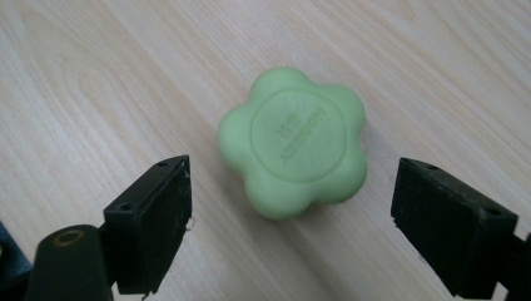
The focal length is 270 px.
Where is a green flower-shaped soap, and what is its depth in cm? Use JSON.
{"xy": [288, 134], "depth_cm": 10.8}
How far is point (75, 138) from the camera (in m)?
0.142
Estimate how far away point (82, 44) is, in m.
0.151
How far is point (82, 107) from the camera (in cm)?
14.5
